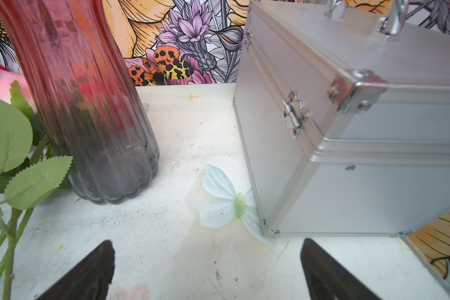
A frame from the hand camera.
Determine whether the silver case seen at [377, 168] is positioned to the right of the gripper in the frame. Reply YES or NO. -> YES
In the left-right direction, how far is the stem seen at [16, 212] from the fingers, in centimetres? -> Left 18 cm
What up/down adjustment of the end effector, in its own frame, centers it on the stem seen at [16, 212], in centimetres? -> Down 4 cm
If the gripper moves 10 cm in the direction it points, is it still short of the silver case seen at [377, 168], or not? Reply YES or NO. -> NO
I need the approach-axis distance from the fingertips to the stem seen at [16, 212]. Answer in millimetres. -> 61 mm
